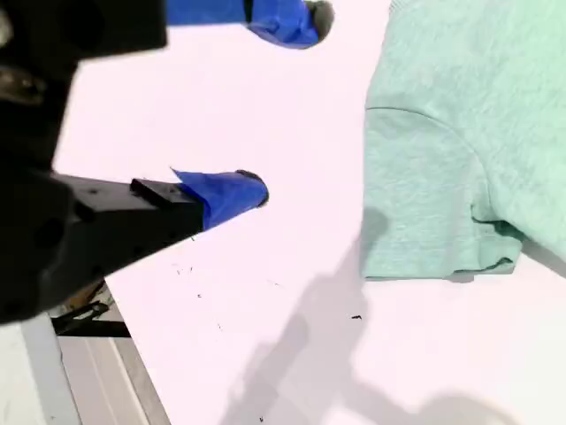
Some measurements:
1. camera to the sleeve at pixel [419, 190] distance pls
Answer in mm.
Looks like 142 millimeters.
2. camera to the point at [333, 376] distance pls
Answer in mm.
Looks like 161 millimeters.
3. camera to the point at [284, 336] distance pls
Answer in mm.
Looks like 181 millimeters.
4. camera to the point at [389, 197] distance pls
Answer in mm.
Looks like 150 millimeters.
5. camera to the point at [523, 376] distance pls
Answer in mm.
Looks like 119 millimeters.
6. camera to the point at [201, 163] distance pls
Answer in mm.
Looks like 236 millimeters.
